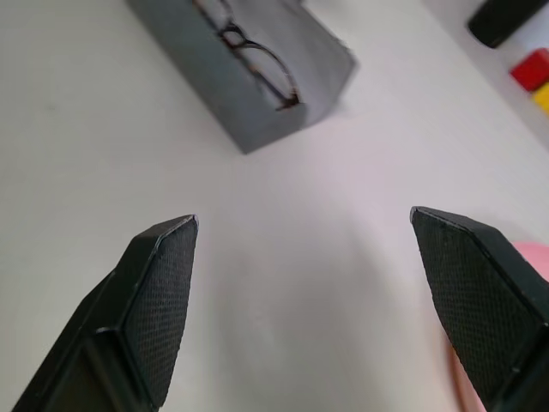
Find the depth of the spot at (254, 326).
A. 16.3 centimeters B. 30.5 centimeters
A. 16.3 centimeters
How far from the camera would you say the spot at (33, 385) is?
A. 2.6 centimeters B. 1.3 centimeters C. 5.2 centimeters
C. 5.2 centimeters
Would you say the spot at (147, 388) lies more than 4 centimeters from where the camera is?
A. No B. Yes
B. Yes
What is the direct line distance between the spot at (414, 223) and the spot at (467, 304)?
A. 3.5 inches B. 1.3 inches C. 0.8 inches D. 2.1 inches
B. 1.3 inches
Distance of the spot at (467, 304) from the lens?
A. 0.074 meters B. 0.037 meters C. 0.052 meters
A. 0.074 meters
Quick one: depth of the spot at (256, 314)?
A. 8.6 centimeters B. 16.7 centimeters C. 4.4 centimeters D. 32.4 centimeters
B. 16.7 centimeters
